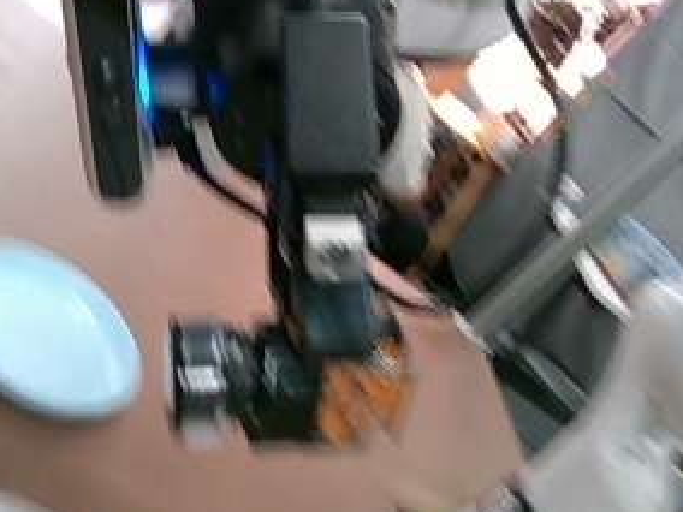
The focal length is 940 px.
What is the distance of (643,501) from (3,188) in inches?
27.99

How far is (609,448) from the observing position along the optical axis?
0.922 metres

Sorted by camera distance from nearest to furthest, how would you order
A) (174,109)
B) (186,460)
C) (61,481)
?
(174,109) < (61,481) < (186,460)

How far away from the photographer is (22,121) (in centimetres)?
108.8

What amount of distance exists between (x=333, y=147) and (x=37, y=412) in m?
0.469

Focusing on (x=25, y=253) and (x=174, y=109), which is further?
(x=25, y=253)

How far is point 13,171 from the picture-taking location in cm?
99.3

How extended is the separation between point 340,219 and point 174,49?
111 mm

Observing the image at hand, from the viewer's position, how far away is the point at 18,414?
29.39 inches

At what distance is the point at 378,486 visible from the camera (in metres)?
1.070

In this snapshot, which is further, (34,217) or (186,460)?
(34,217)

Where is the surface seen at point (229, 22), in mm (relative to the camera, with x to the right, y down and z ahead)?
(-51, -107, 420)

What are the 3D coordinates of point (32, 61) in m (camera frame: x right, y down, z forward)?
(-0.412, -0.260, 1.223)

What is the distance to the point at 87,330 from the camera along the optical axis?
2.868 feet

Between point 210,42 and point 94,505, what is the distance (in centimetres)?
44.7

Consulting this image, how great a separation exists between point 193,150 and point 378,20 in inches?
4.33

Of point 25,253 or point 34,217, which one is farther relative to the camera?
point 34,217

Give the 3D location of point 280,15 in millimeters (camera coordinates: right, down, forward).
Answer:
(-27, -107, 410)

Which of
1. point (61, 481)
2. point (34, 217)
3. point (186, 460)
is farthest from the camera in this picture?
point (34, 217)

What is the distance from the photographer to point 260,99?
42.5 centimetres

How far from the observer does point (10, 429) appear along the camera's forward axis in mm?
730

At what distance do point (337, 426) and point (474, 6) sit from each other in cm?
23.9

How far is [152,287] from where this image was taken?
1022 mm
